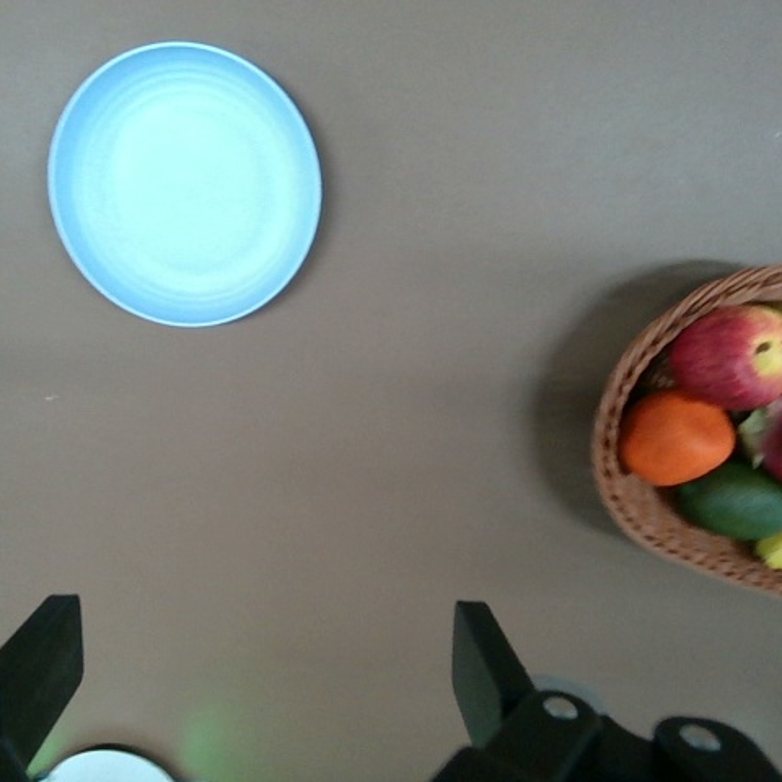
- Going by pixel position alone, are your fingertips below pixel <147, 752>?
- No.
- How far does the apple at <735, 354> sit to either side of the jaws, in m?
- Around 0.287 meters right.
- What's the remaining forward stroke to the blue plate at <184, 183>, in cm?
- It's 32.9 centimeters.
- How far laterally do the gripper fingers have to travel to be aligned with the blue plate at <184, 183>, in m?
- About 0.083 meters left, I think.
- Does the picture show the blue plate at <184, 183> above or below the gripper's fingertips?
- The blue plate at <184, 183> appears above the gripper's fingertips in the picture.
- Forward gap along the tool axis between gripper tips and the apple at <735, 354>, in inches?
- Approximately 9.8 inches.
